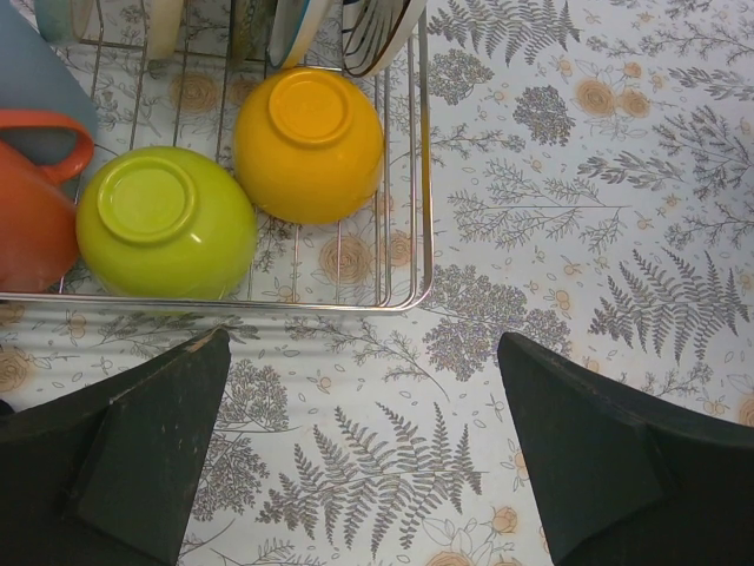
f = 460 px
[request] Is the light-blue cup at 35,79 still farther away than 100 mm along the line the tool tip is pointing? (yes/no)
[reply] Yes.
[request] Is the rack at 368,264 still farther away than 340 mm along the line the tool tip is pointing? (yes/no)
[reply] No.
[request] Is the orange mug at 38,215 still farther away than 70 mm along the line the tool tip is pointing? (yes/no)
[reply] Yes.
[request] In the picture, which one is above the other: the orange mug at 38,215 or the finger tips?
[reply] The orange mug at 38,215.
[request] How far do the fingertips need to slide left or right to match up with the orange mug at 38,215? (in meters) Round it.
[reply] 0.18 m left.
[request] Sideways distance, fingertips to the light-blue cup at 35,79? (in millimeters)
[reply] 184 mm left.
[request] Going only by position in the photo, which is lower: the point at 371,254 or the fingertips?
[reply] The fingertips.
